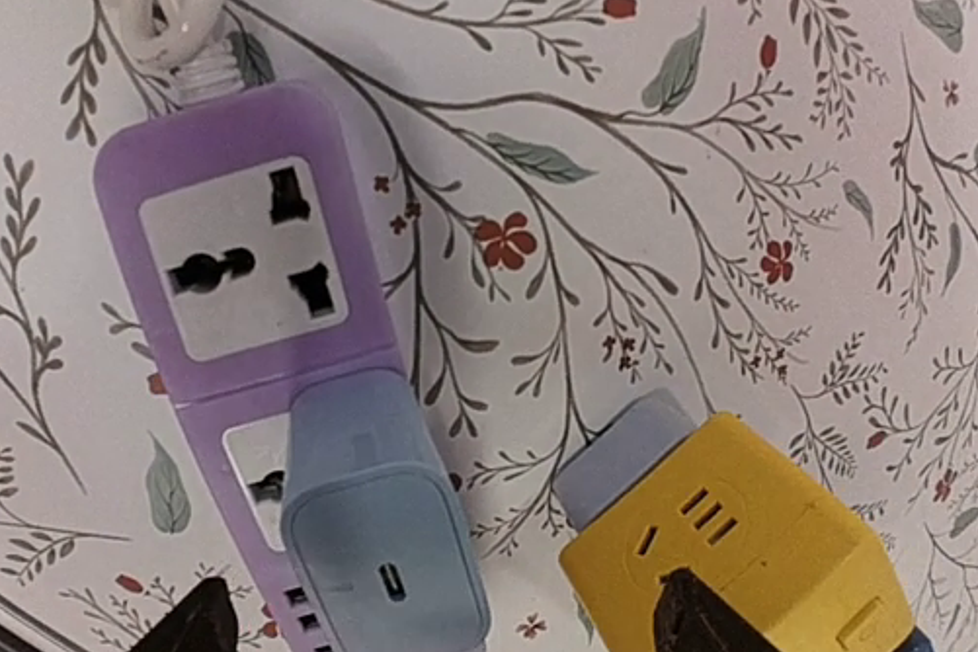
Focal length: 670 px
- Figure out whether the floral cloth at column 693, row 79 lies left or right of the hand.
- Right!
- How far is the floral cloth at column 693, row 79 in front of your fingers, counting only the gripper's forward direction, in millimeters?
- About 108 mm along the axis.
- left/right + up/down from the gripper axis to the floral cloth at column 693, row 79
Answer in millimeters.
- Move the gripper 67 mm right and 64 mm up.
